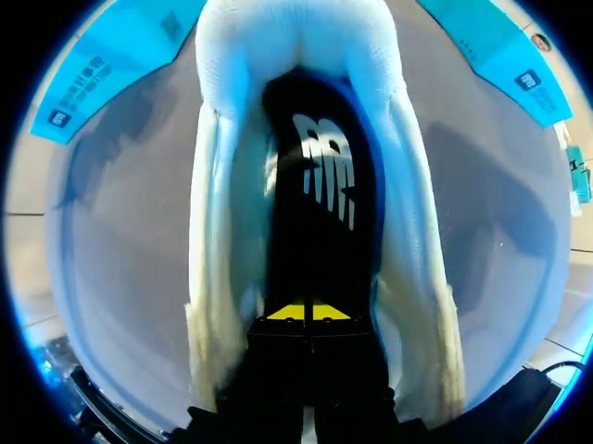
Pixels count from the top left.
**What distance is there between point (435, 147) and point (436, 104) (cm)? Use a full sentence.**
The estimated distance from point (436, 104) to point (435, 147) is 5.4 cm.

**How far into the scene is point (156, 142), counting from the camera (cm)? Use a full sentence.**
The depth of point (156, 142) is 12.6 cm.

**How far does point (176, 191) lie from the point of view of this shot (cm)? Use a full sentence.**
The range from the camera to point (176, 191) is 12.8 cm.

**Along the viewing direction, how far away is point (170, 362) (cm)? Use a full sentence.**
Point (170, 362) appears at a camera distance of 13.1 cm.

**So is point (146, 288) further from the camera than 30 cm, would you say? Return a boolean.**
false

